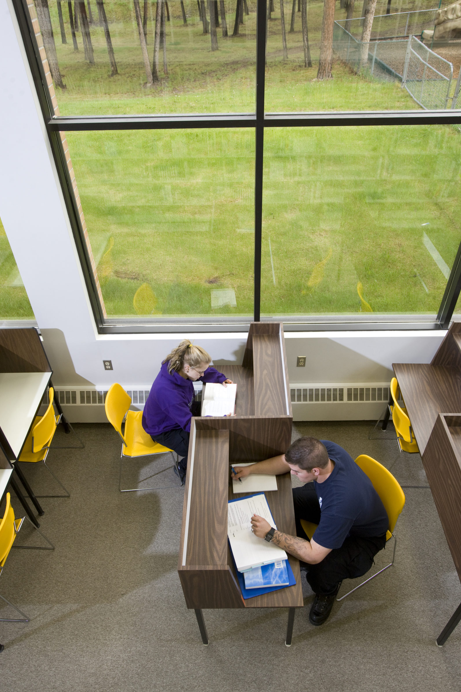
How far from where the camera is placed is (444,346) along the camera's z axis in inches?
149

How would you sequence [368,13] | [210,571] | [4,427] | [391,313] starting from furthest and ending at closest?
[391,313] → [4,427] → [368,13] → [210,571]

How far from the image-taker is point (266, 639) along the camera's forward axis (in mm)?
2966

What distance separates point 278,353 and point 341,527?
1497 mm

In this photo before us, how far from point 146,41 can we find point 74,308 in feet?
6.37

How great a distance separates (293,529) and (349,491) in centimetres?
38

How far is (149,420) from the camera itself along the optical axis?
3510 millimetres

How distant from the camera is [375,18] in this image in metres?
2.89

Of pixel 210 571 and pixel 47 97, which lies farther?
pixel 47 97

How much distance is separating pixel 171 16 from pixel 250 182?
3.63ft

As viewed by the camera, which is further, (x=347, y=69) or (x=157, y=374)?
(x=157, y=374)

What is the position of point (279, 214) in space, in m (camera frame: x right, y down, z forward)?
(0.37, -0.98, 3.56)

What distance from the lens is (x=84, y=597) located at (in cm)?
319

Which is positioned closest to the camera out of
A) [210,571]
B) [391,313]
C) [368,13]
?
[210,571]

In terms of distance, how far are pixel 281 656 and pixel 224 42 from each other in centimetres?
377

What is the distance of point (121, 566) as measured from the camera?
335 centimetres

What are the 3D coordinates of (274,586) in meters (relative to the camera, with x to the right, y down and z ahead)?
(0.22, 1.22, 2.42)

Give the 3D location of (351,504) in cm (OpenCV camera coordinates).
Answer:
(64, 84, 254)

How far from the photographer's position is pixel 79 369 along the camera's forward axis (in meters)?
4.16

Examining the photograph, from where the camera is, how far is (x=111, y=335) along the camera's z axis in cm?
400

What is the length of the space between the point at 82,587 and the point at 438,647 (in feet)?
7.52

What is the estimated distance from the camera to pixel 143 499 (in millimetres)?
3762

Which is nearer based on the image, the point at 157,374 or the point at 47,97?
the point at 47,97
